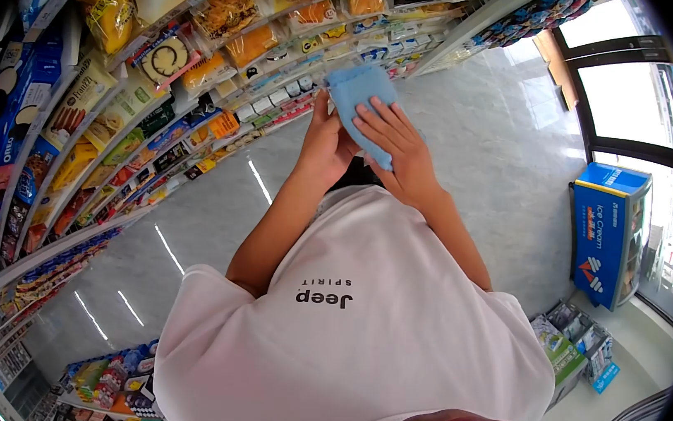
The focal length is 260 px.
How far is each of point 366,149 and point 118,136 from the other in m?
0.548

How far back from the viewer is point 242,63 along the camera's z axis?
0.470 meters

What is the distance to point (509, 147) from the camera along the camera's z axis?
1.469m

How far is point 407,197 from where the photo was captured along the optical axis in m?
0.355

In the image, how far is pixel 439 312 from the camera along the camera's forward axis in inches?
8.52

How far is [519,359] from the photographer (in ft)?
0.592

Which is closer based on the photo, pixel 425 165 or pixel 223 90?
pixel 425 165

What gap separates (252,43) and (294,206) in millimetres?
398

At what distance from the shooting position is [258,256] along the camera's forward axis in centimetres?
35.2

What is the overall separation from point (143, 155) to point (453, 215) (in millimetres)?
928

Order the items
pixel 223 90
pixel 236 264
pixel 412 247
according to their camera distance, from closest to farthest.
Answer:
pixel 412 247 < pixel 236 264 < pixel 223 90

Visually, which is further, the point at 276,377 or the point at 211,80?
the point at 211,80

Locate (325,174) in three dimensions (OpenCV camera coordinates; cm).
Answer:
(-1.5, -5.0, 35.2)

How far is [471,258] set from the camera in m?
0.391

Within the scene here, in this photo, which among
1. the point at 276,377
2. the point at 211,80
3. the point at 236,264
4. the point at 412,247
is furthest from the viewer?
the point at 211,80

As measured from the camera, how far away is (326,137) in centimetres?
33.7

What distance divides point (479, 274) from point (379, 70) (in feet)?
1.245

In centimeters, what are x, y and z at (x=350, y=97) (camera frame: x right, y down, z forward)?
(2.2, -15.6, 32.6)

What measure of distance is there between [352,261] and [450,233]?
0.645ft

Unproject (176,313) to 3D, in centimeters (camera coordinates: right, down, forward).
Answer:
(-16.1, 10.2, 20.4)

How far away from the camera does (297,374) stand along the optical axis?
0.490 ft

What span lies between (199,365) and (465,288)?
0.897 feet
